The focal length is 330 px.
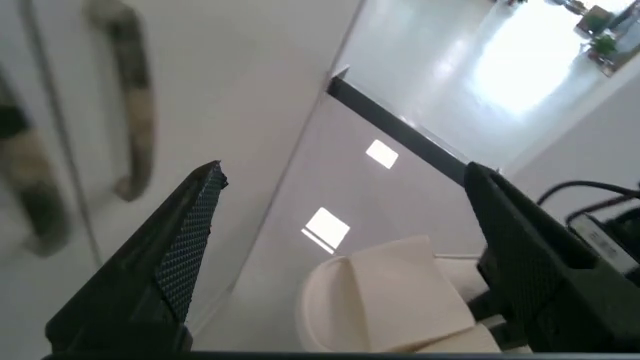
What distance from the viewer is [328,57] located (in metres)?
0.403

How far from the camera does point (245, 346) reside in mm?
749

